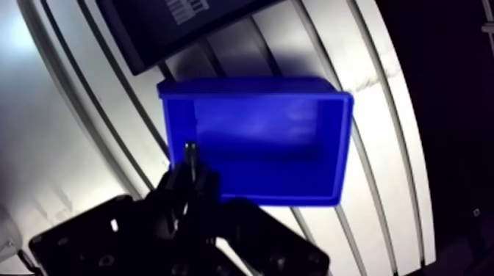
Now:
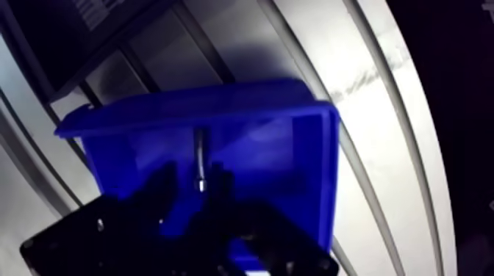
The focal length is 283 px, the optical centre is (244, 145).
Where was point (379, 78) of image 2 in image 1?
[378, 82]
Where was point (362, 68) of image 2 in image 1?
[367, 75]
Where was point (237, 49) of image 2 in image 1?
[286, 53]
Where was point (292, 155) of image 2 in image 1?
[314, 131]
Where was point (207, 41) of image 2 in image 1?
[265, 45]
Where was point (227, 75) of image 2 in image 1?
[276, 70]
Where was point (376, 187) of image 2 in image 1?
[371, 161]
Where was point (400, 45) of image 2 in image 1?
[395, 62]
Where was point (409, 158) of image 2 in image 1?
[396, 142]
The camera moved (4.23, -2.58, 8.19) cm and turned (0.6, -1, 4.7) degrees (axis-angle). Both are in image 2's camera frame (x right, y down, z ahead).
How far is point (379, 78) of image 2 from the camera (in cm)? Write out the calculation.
Match in image 1: (378, 82)
Lens distortion: too large to triangulate
Estimated depth ≈ 17.9 cm
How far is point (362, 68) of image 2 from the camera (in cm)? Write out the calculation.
Match in image 1: (367, 75)
Lens distortion: too large to triangulate
Estimated depth ≈ 17.7 cm
